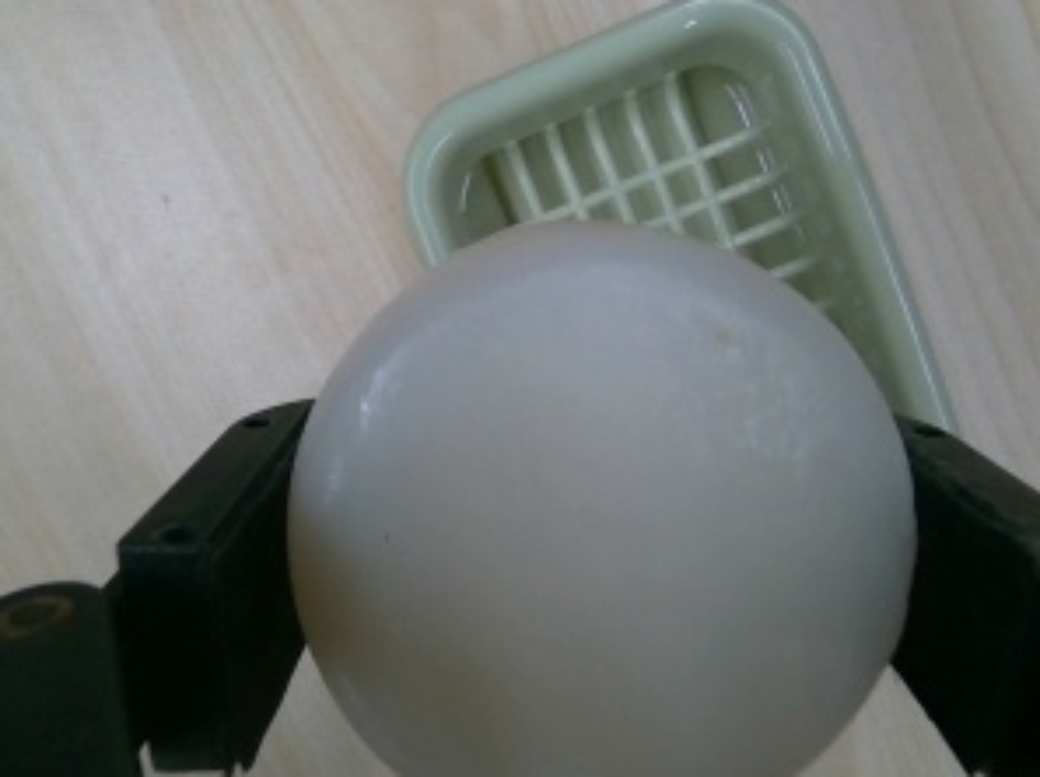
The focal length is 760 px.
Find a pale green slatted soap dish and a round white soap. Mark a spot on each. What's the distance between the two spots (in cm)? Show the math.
Pale green slatted soap dish: pixel (670, 127), depth: about 15.1 cm
Round white soap: pixel (604, 523), depth: about 7.2 cm
Gap across the image: about 6.9 cm
Depth gap = 15.1 - 7.2 = 7.9 cm
Total distance = sqrt(gap across the image^2 + depth gap^2) = sqrt(6.9^2 + 7.9^2) = 10.5 cm
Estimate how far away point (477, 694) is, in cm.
7.6
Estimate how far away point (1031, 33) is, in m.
0.166
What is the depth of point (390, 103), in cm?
17.3
